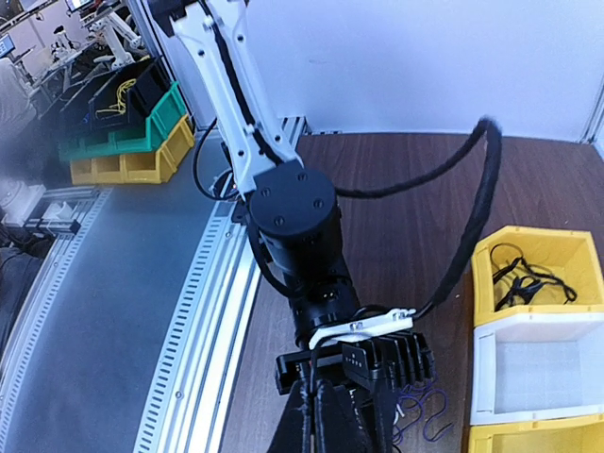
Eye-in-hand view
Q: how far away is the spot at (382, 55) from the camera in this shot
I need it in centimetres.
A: 56.2 centimetres.
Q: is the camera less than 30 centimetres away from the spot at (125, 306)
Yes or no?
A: No.
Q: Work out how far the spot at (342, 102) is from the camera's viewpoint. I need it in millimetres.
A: 667 millimetres.
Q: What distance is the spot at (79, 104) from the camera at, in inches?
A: 23.1 inches.
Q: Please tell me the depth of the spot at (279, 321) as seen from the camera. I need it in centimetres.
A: 43.0 centimetres.
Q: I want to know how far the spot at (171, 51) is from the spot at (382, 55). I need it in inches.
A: 17.9 inches.
